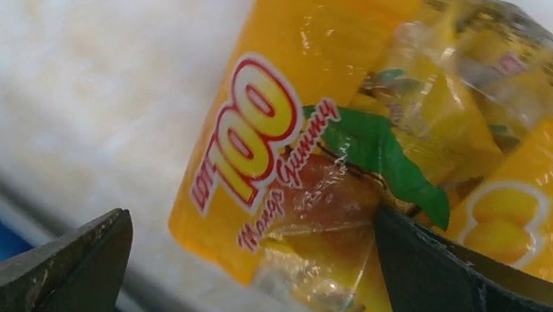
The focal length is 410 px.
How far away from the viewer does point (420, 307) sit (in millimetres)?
109

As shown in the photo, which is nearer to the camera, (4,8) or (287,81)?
(287,81)

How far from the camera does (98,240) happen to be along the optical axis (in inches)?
4.50

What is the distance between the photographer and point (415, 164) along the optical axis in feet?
0.403

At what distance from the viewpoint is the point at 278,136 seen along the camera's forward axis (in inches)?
5.31

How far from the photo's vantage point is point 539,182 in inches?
4.40

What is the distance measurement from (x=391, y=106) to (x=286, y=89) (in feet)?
0.107

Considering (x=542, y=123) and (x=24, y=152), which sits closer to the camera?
(x=542, y=123)

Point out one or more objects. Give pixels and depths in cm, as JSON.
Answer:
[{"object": "orange bag", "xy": [393, 147], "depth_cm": 12.4}]

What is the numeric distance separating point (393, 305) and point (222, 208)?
0.066 metres

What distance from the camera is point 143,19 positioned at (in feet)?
0.715

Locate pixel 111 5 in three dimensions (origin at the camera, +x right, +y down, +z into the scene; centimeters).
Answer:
(-9.2, -8.4, 22.4)

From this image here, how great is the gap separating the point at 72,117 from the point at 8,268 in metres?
0.204

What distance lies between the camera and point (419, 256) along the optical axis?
110mm

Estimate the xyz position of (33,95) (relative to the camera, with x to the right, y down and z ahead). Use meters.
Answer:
(-0.169, -0.042, 0.278)

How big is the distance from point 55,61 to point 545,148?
26.6cm

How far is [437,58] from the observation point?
4.57 inches

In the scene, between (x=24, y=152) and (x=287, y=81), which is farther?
(x=24, y=152)
